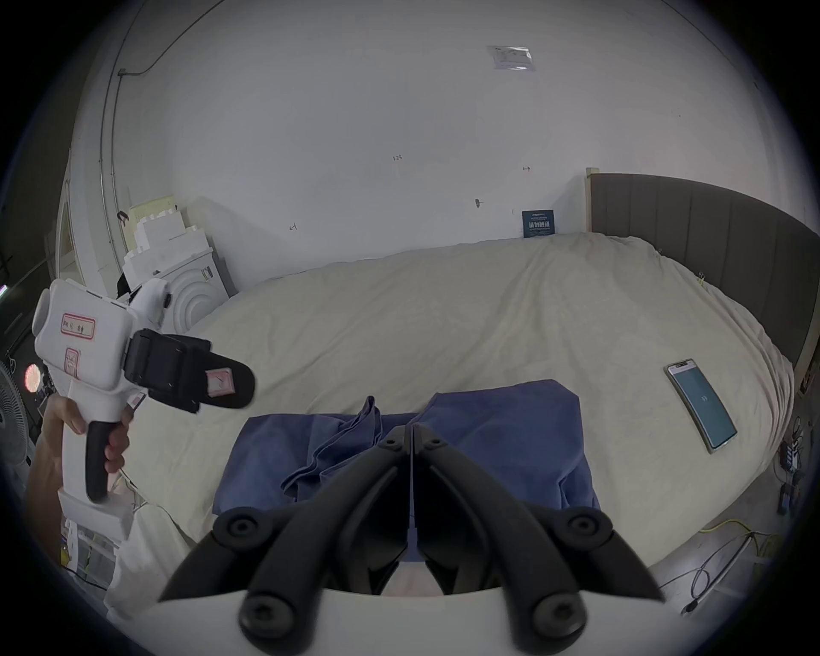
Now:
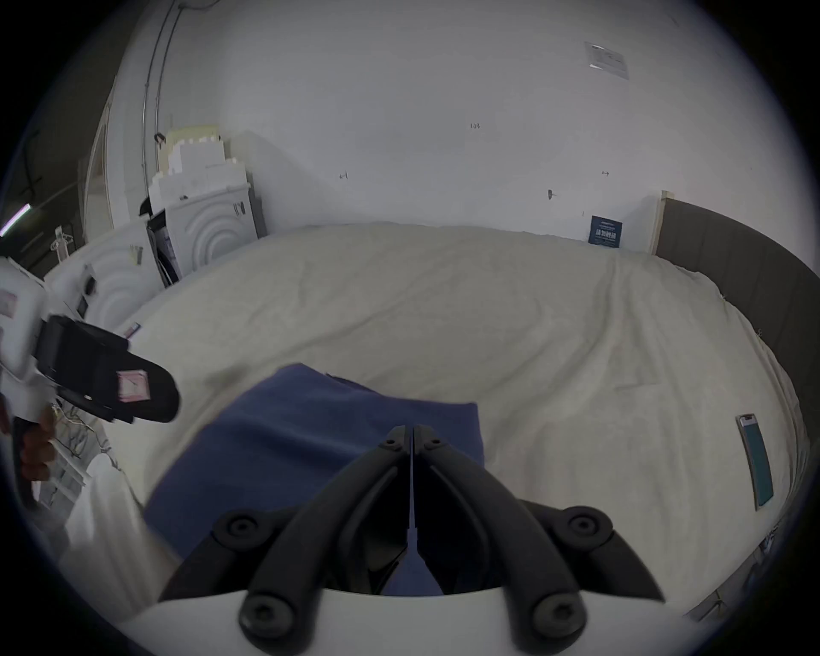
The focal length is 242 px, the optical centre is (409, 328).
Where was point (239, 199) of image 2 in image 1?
[205, 264]
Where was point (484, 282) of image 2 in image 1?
[406, 307]
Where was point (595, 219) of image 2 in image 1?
[525, 214]
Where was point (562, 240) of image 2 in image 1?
[495, 242]
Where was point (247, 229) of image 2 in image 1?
[217, 291]
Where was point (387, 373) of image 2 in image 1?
[329, 391]
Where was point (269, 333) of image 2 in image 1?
hidden
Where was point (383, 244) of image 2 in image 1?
[332, 288]
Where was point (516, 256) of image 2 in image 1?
[440, 274]
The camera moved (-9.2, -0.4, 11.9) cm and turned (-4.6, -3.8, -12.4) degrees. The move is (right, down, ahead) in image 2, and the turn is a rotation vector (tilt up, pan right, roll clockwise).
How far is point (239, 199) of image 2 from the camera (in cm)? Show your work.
Same point in image 1: (205, 264)
Lens distortion: too large to triangulate
Depth by eye ≈ 101.7 cm
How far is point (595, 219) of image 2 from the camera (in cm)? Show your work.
Same point in image 1: (525, 214)
Lens distortion: too large to triangulate
Depth by eye ≈ 82.7 cm
